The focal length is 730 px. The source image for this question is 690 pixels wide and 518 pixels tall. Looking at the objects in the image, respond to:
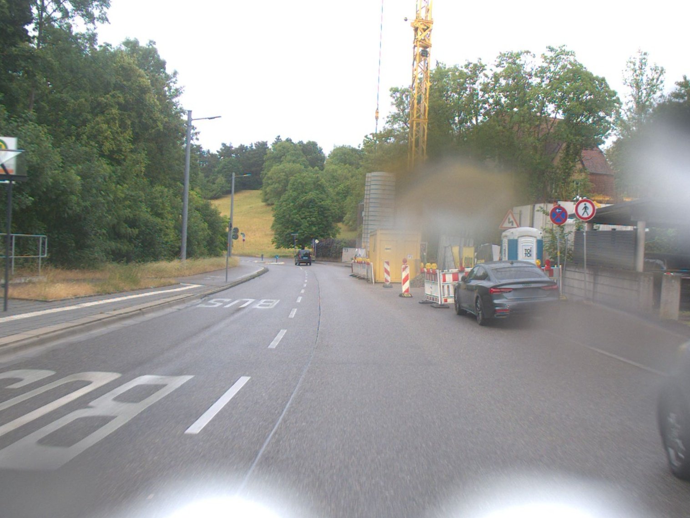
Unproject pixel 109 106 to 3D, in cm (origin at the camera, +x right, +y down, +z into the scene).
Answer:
(-1198, -738, 3780)

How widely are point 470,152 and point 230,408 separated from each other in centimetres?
4813

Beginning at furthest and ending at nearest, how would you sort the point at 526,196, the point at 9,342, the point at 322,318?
the point at 526,196, the point at 322,318, the point at 9,342

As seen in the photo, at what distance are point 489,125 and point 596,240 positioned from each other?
3328 cm

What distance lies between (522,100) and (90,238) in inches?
1429

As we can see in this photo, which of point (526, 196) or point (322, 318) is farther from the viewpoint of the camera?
point (526, 196)

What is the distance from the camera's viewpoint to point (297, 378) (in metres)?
9.19

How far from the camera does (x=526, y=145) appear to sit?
65.3 m

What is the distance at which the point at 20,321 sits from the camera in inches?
505

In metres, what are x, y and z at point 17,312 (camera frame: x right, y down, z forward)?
(-6.17, 0.97, 14.10)

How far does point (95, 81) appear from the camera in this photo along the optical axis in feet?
93.9

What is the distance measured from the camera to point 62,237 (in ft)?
97.8

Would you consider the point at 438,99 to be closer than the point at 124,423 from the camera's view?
No

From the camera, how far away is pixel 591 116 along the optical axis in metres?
59.3

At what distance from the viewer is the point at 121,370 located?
9.48 m

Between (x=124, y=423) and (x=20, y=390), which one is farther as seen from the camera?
(x=20, y=390)

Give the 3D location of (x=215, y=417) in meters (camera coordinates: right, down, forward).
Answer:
(-1.19, 1.39, 6.83)

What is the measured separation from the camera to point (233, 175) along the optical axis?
75.5 meters

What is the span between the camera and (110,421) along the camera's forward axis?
661 cm

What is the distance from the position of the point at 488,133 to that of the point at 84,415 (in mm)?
49635

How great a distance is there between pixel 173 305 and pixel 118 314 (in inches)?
205

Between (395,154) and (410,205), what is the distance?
13.5 metres

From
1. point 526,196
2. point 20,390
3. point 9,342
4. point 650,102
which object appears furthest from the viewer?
point 650,102
